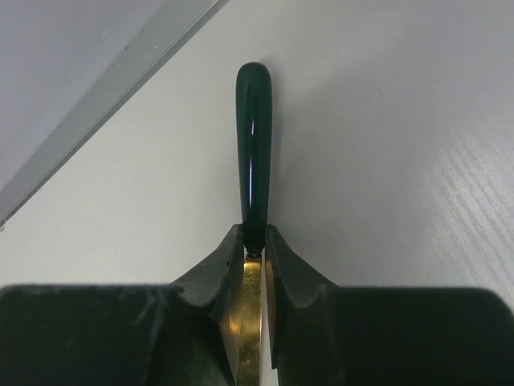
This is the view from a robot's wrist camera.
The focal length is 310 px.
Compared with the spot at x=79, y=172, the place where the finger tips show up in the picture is lower.
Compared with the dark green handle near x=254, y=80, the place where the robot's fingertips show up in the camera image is lower.
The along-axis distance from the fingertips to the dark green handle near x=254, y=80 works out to 3.3 cm.
